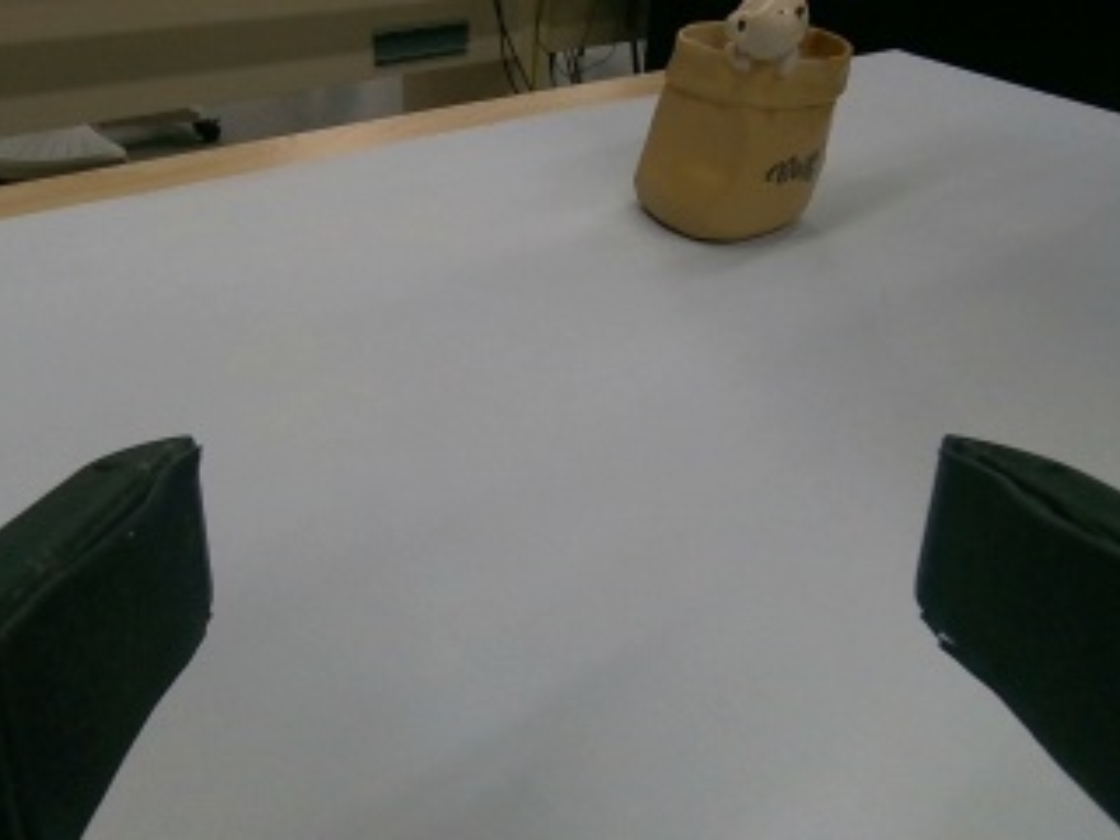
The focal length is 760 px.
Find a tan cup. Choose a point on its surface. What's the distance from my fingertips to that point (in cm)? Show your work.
Where the fingertips would meet: pixel (545, 470), depth ≈ 11.4 cm
Tan cup: pixel (740, 131), depth ≈ 31.2 cm
Forward = object depth - fingertip depth = 31.2 - 11.4 = 19.8 cm
Right of the fingertips ≈ 9.7 cm
Down from the fingertips ≈ -12.7 cm
Distance = sqrt(forward^2 + right^2 + down^2) = sqrt(19.8^2 + 9.7^2 + (-12.7)^2) = 25.4 cm
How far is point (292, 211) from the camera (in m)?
0.36
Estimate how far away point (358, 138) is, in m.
0.47
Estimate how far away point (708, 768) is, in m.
0.16
